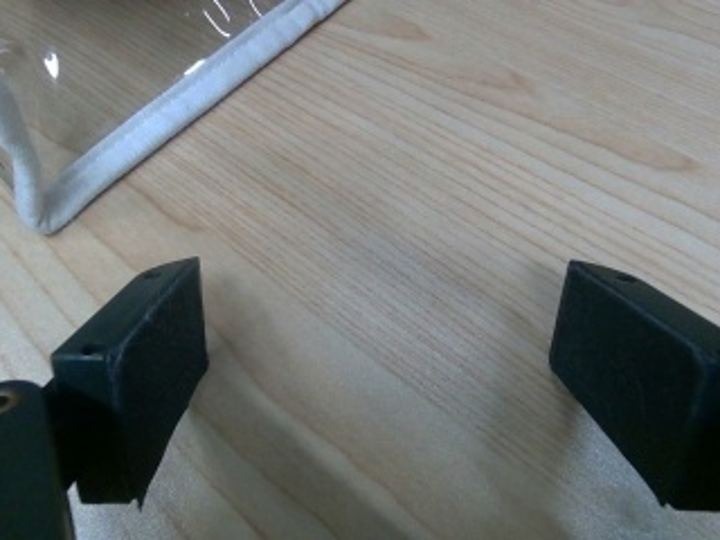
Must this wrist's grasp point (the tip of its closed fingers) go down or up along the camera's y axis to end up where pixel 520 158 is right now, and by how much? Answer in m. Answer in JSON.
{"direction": "up", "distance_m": 0.036}

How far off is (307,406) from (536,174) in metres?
0.08

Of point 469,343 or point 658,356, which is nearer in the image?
point 658,356

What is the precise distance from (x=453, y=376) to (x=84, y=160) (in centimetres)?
10.3

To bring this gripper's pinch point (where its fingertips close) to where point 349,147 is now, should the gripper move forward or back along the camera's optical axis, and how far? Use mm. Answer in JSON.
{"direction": "forward", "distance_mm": 19}

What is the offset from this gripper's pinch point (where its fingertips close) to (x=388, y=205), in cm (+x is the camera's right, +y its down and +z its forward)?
(0.5, -2.2, 1.0)

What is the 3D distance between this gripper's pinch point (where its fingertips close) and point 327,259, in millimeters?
13

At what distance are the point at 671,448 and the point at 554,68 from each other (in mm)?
119

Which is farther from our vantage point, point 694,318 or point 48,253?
point 48,253

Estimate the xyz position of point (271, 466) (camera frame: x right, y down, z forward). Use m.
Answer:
(-0.017, 0.038, 0.093)

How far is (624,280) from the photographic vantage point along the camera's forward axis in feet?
0.27

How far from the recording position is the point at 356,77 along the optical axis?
0.473 ft

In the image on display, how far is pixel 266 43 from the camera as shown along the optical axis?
142mm

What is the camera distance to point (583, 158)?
13.3cm

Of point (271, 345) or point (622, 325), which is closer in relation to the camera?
point (622, 325)

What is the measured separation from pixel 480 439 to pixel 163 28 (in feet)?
0.49

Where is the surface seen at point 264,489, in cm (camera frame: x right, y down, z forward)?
(-1.8, 4.1, 9.1)

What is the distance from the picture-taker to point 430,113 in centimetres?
13.8

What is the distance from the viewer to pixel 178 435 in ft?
0.31

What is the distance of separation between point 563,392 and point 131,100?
5.28 inches

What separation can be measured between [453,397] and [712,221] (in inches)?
3.17

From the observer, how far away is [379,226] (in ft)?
0.39

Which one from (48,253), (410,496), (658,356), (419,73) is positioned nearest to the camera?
(658,356)

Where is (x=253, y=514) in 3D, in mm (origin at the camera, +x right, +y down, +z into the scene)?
(-20, 45, 89)

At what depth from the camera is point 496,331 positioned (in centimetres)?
10.8

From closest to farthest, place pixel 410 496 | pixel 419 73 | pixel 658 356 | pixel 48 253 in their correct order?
pixel 658 356
pixel 410 496
pixel 48 253
pixel 419 73

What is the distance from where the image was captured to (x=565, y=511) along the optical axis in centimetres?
9.2
